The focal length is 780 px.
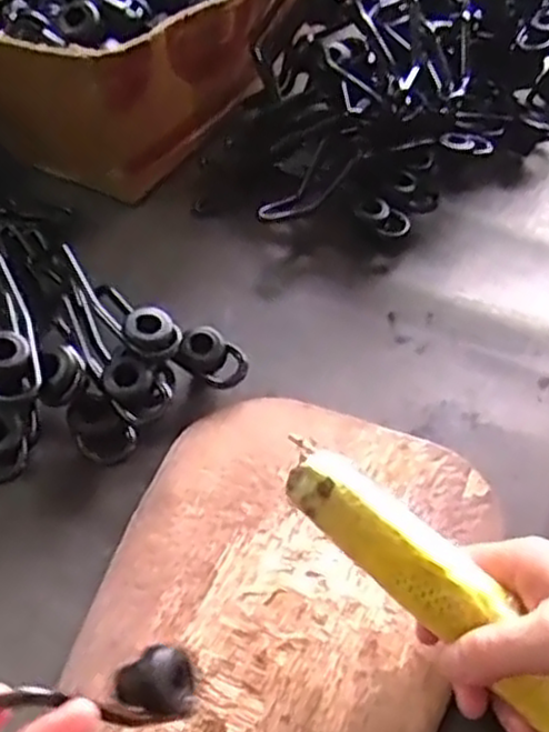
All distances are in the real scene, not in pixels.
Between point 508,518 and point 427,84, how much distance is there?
34.5cm

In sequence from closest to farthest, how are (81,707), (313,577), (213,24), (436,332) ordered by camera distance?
(81,707) < (313,577) < (436,332) < (213,24)

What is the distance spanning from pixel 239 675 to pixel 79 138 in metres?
0.438

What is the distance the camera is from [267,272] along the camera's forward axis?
61.5cm

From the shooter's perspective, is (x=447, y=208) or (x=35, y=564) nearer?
(x=35, y=564)

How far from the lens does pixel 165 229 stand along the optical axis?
0.657 meters

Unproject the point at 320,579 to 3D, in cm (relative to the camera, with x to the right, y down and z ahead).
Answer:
(2.6, 12.1, 44.0)

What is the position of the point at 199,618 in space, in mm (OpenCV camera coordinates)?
(-41, 139, 433)

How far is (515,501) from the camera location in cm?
47.6

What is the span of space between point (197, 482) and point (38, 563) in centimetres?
10.2

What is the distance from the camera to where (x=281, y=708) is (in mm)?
397

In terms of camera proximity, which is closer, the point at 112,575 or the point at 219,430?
the point at 112,575

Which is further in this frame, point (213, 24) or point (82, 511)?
point (213, 24)

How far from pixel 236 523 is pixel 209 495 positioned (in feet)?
0.088

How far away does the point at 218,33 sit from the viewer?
65.4 centimetres

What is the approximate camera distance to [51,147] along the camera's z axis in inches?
26.60

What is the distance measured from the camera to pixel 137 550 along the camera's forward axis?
1.510ft

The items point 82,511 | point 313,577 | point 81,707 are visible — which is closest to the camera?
point 81,707

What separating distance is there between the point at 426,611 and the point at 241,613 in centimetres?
10.6

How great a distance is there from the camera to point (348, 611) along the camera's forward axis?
1.399 ft

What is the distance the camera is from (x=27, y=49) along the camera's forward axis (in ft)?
1.963

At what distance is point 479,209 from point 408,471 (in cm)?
27.9

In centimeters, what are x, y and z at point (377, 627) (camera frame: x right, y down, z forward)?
(5.6, 14.3, 42.0)
